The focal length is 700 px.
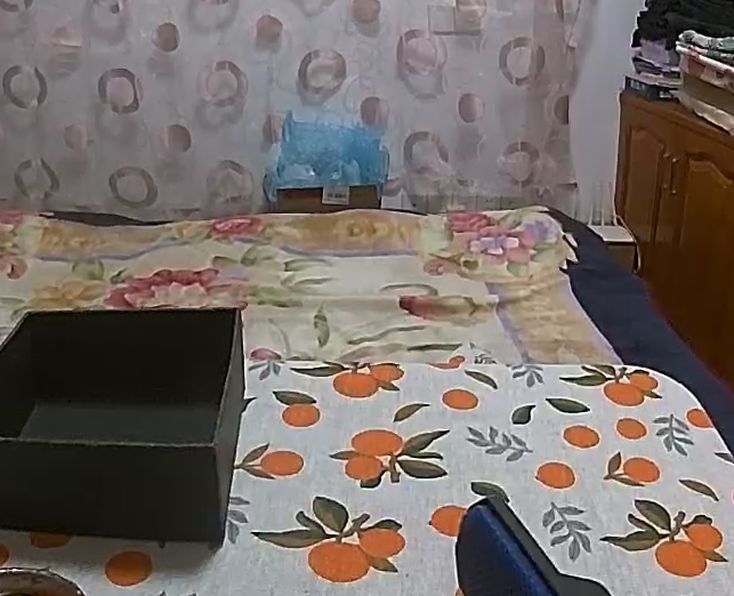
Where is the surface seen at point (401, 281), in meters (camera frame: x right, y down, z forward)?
(0.064, -0.030, 1.303)

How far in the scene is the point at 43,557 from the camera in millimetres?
280

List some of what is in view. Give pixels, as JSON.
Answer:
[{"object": "black box", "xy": [103, 439]}]

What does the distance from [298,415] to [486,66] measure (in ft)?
6.345

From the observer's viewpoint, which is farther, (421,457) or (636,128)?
(636,128)

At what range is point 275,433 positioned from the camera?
0.379 metres

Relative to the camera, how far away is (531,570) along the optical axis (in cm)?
9.6

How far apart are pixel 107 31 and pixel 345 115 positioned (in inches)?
31.16

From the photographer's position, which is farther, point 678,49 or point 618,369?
point 678,49

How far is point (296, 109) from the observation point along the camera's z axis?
2160mm

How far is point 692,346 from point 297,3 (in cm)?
151.6

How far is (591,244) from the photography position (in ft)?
4.844

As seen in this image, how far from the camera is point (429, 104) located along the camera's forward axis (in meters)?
2.161

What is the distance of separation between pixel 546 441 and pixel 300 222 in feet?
3.946

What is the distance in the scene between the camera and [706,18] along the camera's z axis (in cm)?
184.8

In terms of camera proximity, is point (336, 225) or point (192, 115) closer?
point (336, 225)

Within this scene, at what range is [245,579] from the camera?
28.2cm

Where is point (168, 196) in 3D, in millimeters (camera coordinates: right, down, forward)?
(-638, -332, 2211)
